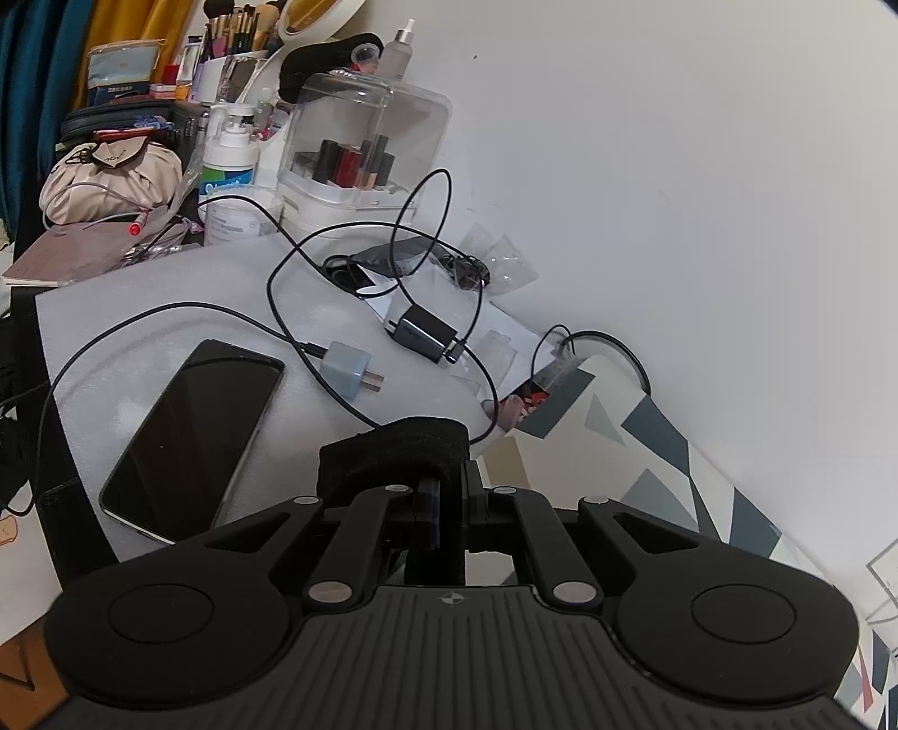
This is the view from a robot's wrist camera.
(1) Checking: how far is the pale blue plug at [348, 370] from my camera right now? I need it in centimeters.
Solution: about 30.5 centimeters
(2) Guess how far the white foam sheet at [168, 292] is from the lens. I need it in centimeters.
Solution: about 33.0 centimeters
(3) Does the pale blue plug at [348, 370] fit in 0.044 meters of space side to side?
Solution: yep
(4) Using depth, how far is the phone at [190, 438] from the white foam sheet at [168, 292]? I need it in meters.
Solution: about 0.184 meters
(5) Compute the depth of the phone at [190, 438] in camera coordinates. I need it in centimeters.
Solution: about 23.1 centimeters
